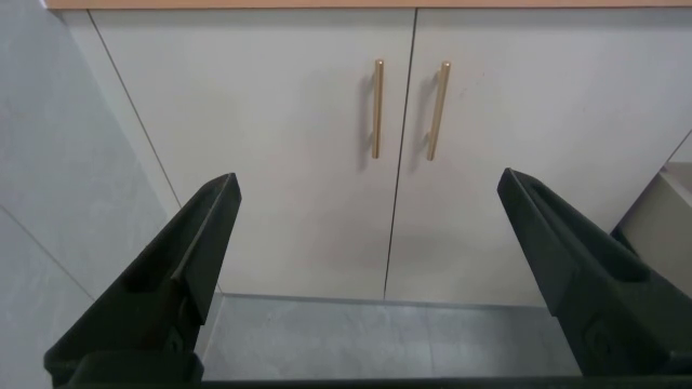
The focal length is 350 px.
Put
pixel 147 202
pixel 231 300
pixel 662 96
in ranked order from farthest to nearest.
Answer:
1. pixel 231 300
2. pixel 147 202
3. pixel 662 96

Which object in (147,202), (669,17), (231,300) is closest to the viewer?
(669,17)

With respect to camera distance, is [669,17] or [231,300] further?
[231,300]

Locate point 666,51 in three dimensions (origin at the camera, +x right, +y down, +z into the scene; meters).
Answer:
(0.372, -0.166, 0.403)

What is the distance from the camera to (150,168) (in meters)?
0.566

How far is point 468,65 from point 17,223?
0.545m

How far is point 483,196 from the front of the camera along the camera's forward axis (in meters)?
0.577

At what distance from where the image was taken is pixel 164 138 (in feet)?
1.714

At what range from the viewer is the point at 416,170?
21.44 inches

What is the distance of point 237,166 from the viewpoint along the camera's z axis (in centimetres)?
55.6

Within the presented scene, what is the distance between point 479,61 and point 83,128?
51.0cm

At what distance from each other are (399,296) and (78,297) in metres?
0.605

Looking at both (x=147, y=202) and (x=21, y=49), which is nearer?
(x=21, y=49)

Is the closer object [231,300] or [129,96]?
[129,96]

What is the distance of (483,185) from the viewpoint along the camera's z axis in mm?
560

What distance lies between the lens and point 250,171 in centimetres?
56.0

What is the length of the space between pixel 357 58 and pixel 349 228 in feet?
1.044

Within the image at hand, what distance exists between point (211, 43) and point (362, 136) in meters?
0.225

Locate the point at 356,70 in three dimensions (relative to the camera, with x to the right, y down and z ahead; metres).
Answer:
(0.016, -0.155, 0.436)

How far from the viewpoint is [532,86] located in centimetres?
43.9

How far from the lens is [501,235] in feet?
2.112

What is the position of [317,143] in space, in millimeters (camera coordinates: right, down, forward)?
(-38, -78, 517)

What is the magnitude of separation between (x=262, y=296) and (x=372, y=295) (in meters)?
0.319
